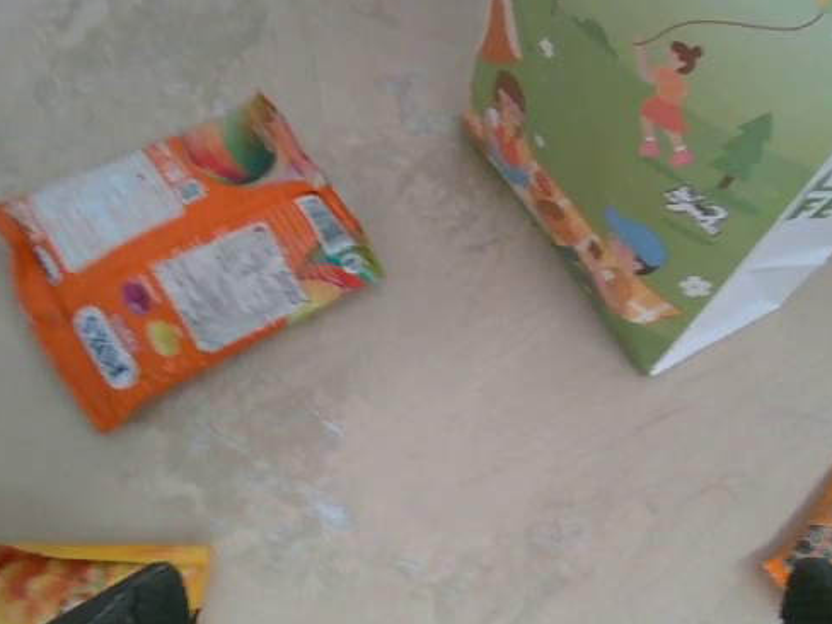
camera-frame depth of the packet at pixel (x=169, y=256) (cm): 32.5
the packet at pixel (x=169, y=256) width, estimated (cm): 16.1
